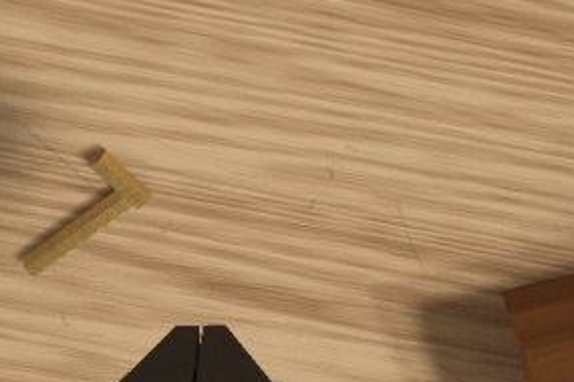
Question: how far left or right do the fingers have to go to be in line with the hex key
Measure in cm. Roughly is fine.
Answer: Roughly 3 cm to the left.

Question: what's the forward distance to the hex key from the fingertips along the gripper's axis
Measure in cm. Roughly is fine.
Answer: Something like 7 cm.

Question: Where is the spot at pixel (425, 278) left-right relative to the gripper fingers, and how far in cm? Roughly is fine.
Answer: 5 cm to the right to line up with the spot at pixel (425, 278).

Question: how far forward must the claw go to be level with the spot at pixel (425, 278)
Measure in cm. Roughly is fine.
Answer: I'd say 8 cm.

